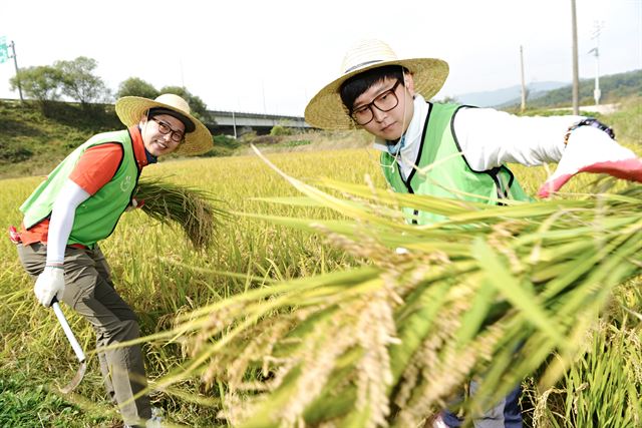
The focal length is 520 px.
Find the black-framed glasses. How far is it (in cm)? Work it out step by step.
Location: (377, 102)
Edge pixels: (354, 120), (400, 82)
Size in the image = √((400 - 354)² + (120 - 82)²) = 60 px
True size ≈ 16.8 cm
Depth = focal length × true size / size in the image = 520 × 16.8 / 60 = 145.6 cm
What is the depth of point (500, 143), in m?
1.294
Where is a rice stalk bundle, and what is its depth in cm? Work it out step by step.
Location: (181, 208)
Edge pixels: (138, 184), (214, 228)
Size in the image = √((214 - 138)² + (228 - 184)²) = 88 px
True size ≈ 42.8 cm
Depth = focal length × true size / size in the image = 520 × 42.8 / 88 = 252.9 cm
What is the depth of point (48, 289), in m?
1.688
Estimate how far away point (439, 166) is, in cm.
141.7
